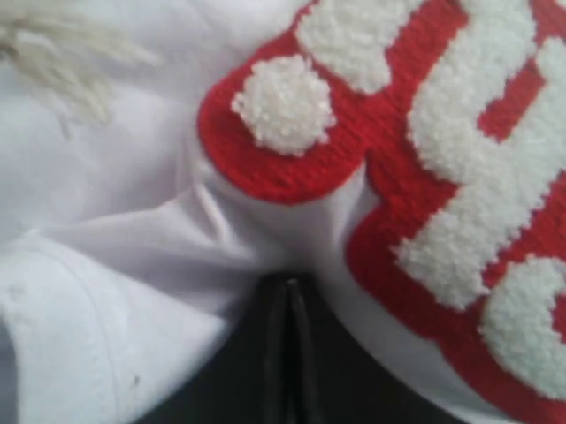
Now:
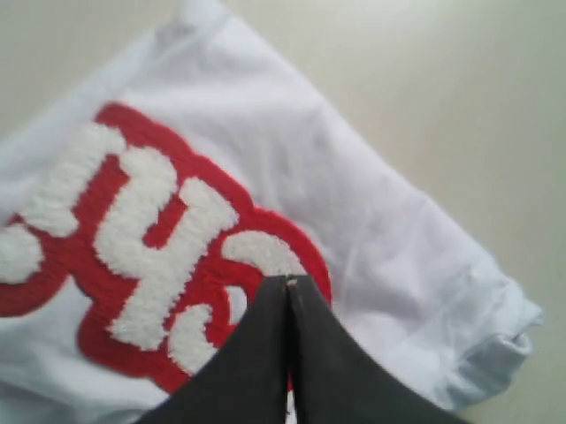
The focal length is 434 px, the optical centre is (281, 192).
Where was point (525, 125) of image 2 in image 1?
out of view
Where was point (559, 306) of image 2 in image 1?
out of view
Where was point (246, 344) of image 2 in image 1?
on the gripper
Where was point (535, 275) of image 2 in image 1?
out of view
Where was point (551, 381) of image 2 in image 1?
out of view
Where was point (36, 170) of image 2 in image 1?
out of view
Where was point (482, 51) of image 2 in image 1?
out of view
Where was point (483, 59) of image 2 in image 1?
out of view
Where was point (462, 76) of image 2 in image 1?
out of view
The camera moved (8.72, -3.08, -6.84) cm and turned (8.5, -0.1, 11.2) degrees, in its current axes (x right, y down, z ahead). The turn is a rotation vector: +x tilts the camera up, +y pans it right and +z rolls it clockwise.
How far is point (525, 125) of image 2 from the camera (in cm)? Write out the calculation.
Match in image 1: out of view, so can't triangulate
Estimated depth ~ 27.4 cm
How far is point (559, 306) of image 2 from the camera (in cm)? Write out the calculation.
Match in image 1: out of view, so can't triangulate
Estimated depth ~ 26.3 cm
